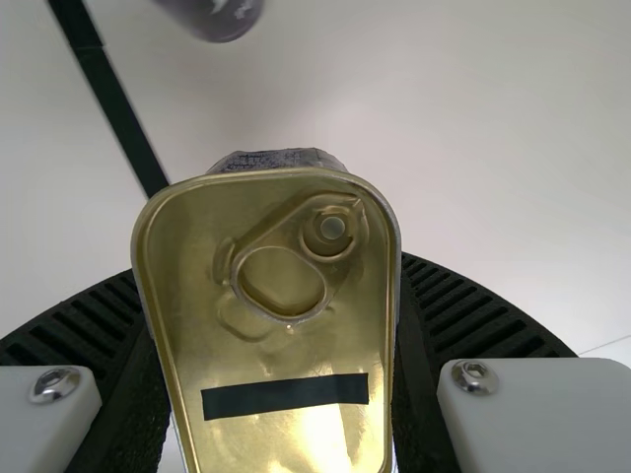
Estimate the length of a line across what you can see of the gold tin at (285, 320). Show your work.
True span ≈ 5.3 cm
Edges: (148, 320), (395, 320)
Span in the image = 395 - 148 = 247 px
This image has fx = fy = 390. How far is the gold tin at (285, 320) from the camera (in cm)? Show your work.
Depth = focal length · true span / span in the image = 390 · 5.3 / 247 = 8.4 cm
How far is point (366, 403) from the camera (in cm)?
9.0
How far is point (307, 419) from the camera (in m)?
0.090
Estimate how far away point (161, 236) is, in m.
0.077
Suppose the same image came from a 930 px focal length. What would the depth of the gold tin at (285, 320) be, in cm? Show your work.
Depth = focal length · true span / span in the image = 930 · 5.3 / 247 = 20.0 cm
